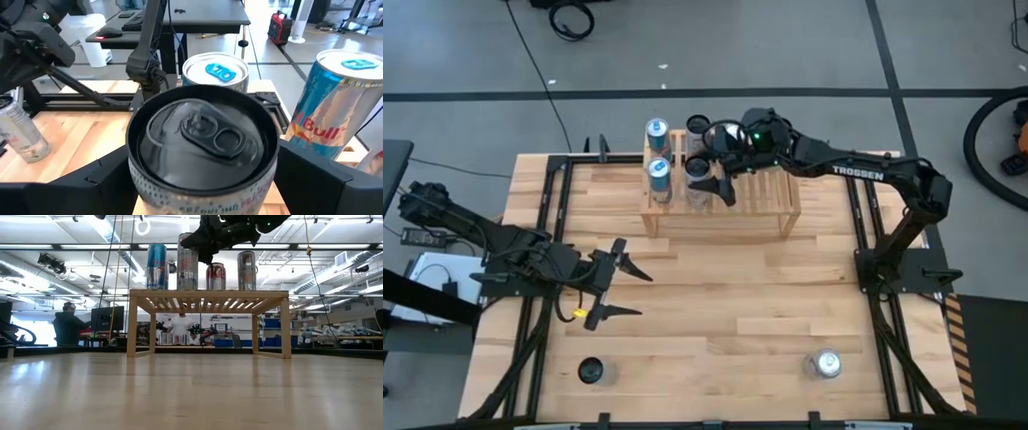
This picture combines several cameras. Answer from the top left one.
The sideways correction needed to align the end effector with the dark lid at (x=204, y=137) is 0.2 inches to the left.
